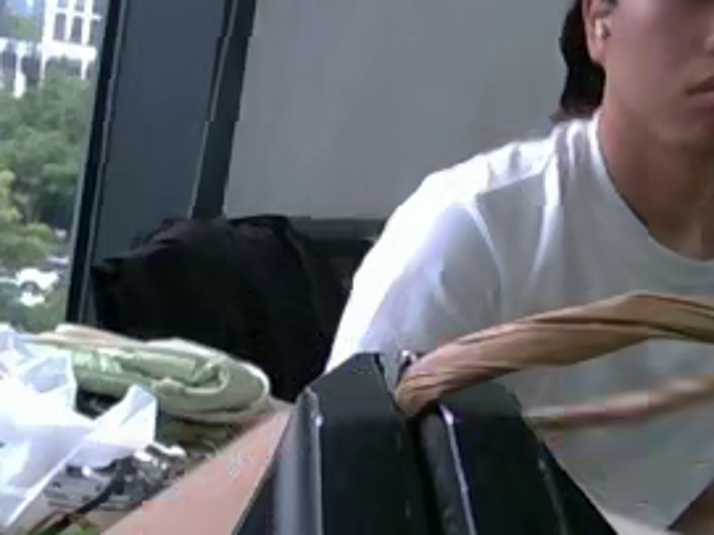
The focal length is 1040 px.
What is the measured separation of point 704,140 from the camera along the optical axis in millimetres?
849

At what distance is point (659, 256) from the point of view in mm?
894

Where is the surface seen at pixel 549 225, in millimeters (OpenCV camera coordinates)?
(159, -34, 876)

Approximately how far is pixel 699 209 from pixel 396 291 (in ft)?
0.893

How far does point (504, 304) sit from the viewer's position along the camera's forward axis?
0.866 metres

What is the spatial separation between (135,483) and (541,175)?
0.496 m

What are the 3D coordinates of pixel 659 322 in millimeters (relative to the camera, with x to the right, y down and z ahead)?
(26, 5, 91)

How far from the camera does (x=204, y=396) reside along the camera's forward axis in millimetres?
634

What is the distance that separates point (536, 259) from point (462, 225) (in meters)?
0.068

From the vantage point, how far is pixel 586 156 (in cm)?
89.0

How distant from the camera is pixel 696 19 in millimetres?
819

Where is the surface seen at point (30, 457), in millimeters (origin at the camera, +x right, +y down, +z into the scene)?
(-160, 93, 494)

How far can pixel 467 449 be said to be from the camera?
74 mm

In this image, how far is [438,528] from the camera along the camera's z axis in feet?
0.227

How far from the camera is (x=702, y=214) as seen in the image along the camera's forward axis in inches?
35.71
